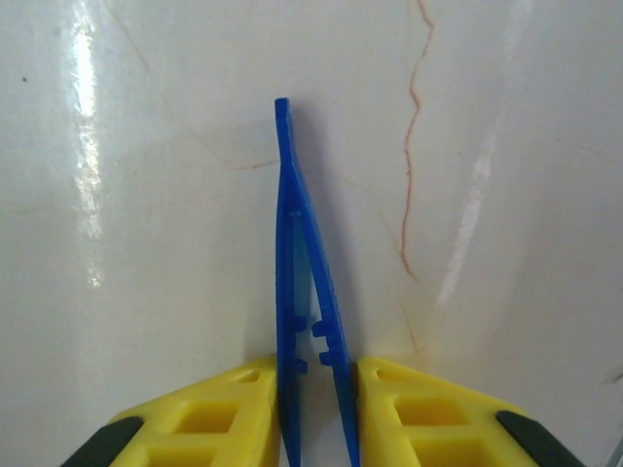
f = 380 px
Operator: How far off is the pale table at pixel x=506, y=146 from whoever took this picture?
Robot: 7.3 cm
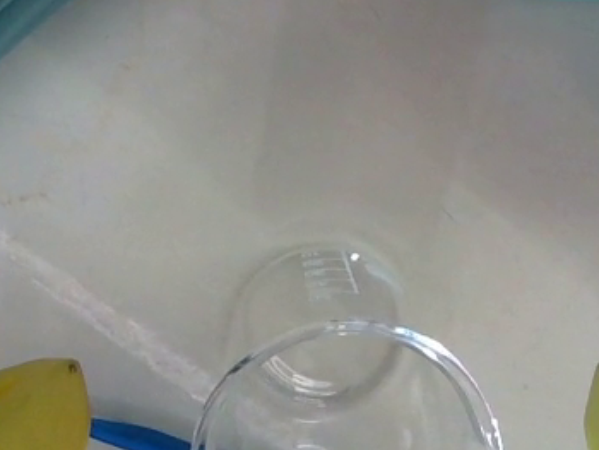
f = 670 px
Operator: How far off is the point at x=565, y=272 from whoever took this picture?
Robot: 16.7 cm
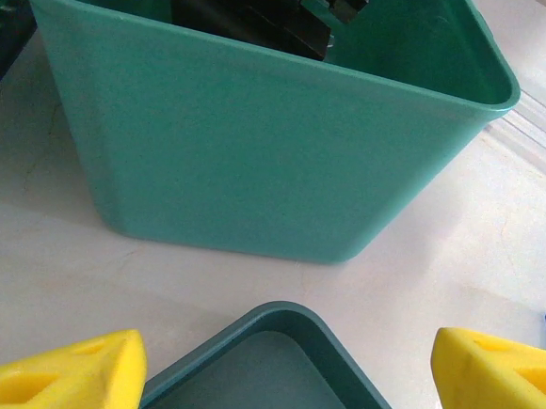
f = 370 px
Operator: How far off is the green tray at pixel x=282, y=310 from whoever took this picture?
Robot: 15.8 cm
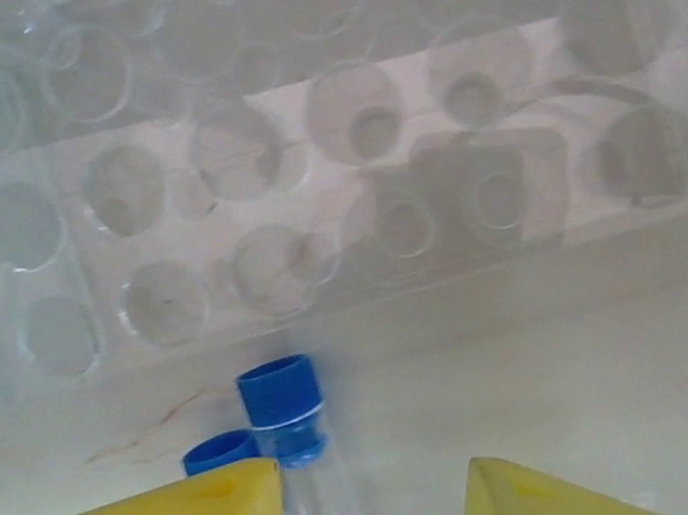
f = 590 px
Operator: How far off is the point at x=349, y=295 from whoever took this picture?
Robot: 12.3 cm
